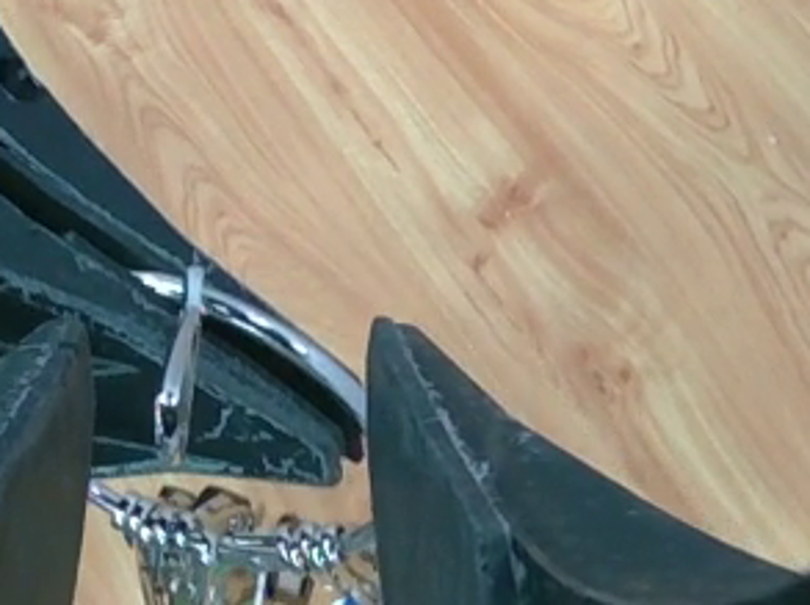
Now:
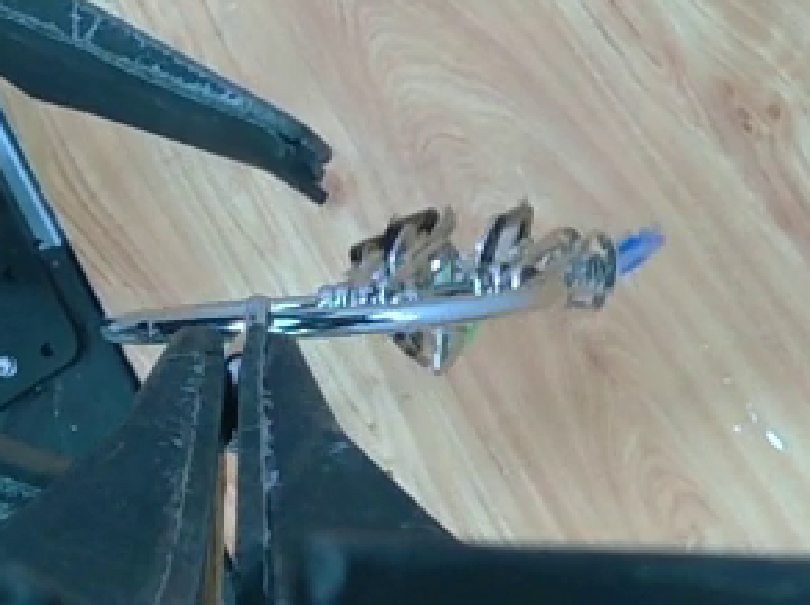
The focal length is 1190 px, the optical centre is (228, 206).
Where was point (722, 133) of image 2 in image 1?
[579, 394]
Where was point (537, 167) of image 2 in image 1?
hidden
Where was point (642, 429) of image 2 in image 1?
out of view
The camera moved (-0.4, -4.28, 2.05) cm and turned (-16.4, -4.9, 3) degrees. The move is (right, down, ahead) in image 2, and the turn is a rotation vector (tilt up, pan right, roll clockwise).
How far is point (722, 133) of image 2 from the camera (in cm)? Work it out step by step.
In image 1: (579, 394)
Lens distortion: small
With the camera's turn undone = (579, 394) rotated by (16.4, 4.9, -3) degrees = (693, 29)
Shift in y = 29 - 133 = -104 px
Pixels from centre = 29 - 206 = -177 px
Depth = (focal length × move down - pixels from centre × move ahead) / shift = (1190 × (-4.28) - (-177) × 2.05) / (-104) = (-5093.2 - (-362.85)) / (-104) = -4730.35 / (-104) = 45.5 cm
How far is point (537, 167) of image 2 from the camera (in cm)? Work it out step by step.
In image 1: hidden, so can't triangulate
Depth ≈ 48.3 cm
